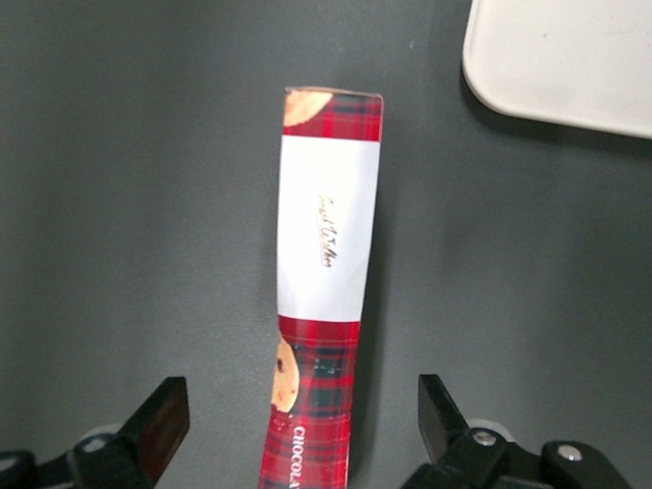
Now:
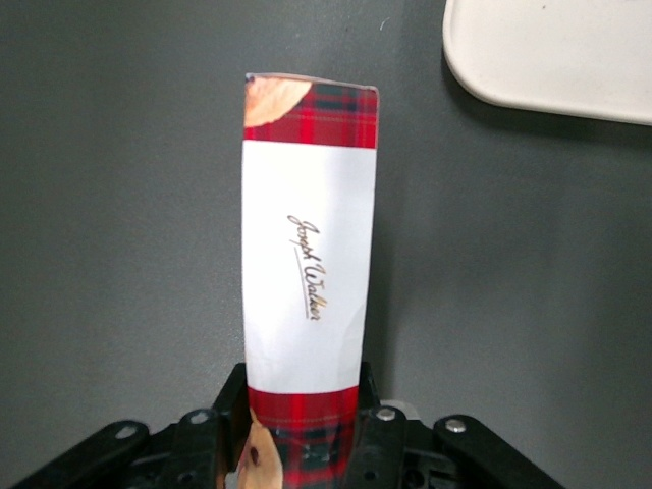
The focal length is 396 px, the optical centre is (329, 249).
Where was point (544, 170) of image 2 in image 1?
[541, 169]
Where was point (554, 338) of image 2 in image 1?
[544, 308]
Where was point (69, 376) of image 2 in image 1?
[133, 332]
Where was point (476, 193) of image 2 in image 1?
[484, 186]
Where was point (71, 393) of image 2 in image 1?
[135, 347]
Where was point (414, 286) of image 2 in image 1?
[430, 262]
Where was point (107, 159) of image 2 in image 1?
[173, 147]
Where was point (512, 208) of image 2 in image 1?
[514, 199]
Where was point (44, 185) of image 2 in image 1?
[117, 168]
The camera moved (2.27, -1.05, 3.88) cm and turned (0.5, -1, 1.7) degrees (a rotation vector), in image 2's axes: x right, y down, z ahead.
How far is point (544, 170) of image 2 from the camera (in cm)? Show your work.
Same point in image 1: (541, 169)
Lens distortion: small
Corrected for the turn = (541, 169) rotated by (-0.5, 1, -1.7) degrees = (547, 165)
Shift in y = 165 - 170 = -5 px, too small to triangulate
Depth ≈ 18.6 cm
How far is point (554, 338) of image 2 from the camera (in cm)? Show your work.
Same point in image 1: (544, 308)
Lens distortion: small
Corrected for the turn = (544, 308) rotated by (-0.5, 1, -1.7) degrees = (555, 306)
Shift in y = 306 - 338 = -32 px
Pixels from centre = 306 - 249 = 57 px
Depth = (focal length · move down - pixels from centre · move ahead) / shift = (396 · (-1.05) - 57 · 3.88) / (-32) = (-415.8 - 221.16) / (-32) = -636.96 / (-32) = 19.9 cm
